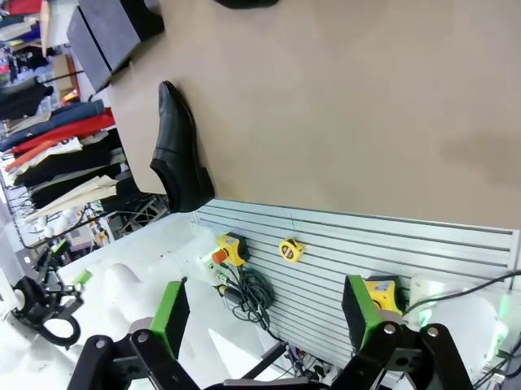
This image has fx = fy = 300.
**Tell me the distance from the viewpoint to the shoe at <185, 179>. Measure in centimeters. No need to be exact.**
Around 57 centimeters.

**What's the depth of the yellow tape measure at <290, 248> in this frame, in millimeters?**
About 707 millimeters from the camera.

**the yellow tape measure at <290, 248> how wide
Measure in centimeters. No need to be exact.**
I'd put it at 6 centimeters.

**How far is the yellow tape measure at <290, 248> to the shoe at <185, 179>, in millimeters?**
approx 304 millimeters

